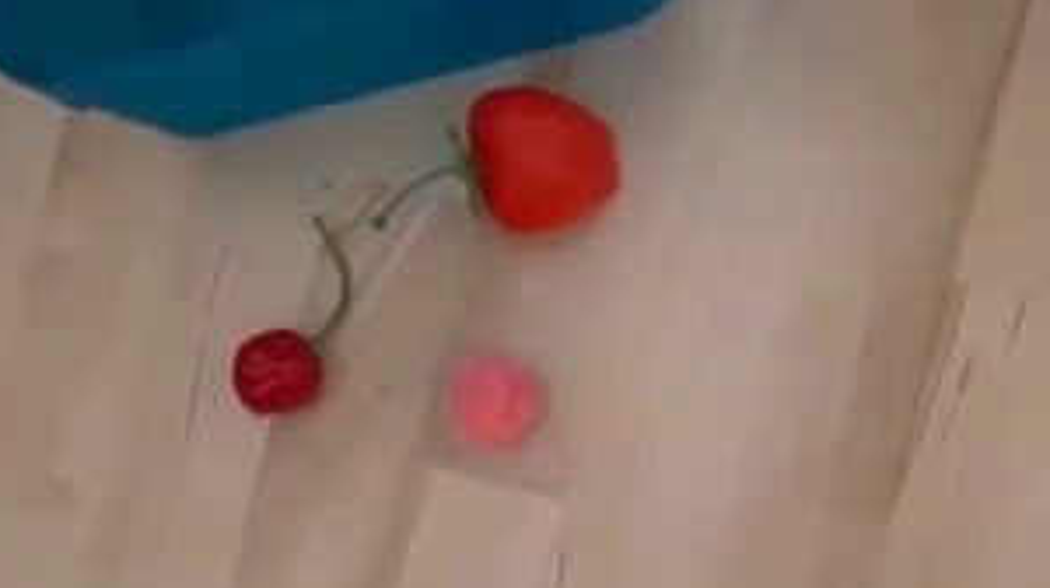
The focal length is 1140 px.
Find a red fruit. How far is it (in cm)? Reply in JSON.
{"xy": [544, 155], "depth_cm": 30.9}
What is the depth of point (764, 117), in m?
0.332
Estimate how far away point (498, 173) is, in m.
0.310
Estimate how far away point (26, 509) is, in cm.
35.1
